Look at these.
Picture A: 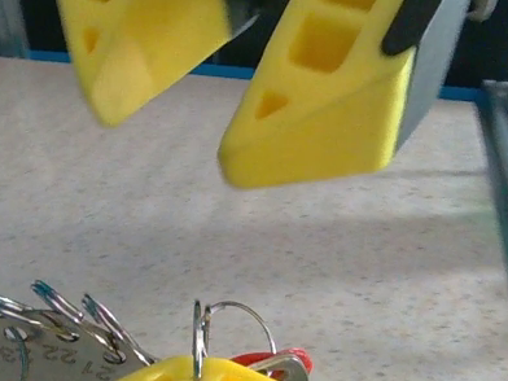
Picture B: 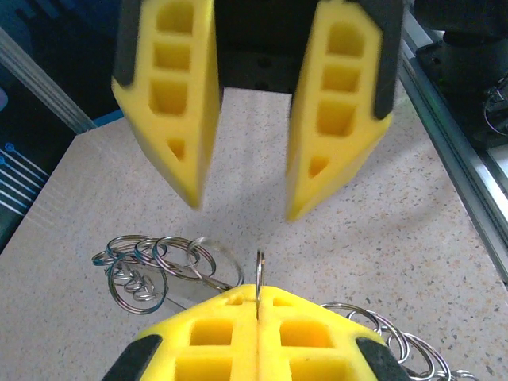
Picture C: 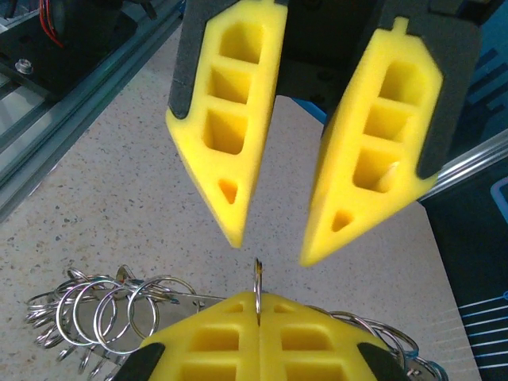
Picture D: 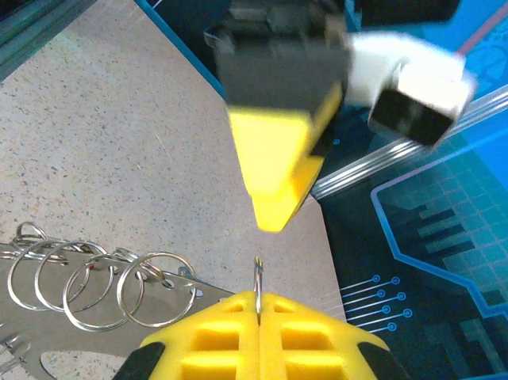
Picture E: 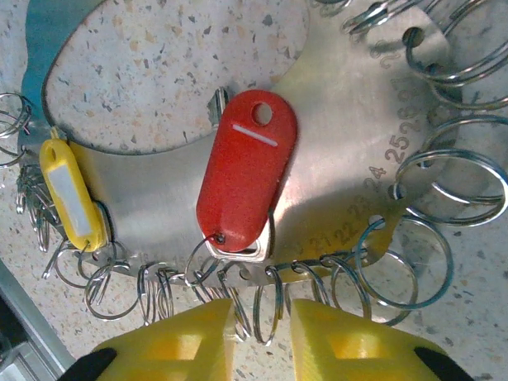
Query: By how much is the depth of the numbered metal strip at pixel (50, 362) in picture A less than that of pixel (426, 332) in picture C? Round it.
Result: 0.39m.
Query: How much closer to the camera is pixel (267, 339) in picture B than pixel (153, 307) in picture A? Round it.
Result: 0.28m.
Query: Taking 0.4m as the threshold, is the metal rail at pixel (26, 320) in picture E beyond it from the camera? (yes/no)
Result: No.
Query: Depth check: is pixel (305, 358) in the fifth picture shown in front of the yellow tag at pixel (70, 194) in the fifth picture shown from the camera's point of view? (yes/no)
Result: Yes.
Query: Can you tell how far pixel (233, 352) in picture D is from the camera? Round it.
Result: Around 0.06m.
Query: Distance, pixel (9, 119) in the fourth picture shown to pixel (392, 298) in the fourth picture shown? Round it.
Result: Around 0.71m.
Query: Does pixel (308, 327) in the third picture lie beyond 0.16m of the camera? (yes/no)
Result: No.
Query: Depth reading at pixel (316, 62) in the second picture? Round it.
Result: Around 0.09m.
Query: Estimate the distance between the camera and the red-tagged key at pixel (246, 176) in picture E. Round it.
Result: Around 0.09m.
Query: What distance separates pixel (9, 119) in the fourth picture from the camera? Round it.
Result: Around 0.25m.
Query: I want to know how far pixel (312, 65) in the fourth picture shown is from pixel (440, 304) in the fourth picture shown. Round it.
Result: Around 0.66m.
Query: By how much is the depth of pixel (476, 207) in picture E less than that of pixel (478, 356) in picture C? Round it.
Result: 0.49m.
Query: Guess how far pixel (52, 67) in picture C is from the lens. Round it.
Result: Around 0.30m.
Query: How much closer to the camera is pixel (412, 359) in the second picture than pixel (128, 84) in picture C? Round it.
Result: 0.15m.
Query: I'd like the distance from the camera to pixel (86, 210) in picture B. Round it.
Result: Around 0.52m.
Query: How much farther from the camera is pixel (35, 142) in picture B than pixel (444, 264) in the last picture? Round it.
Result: 0.60m.
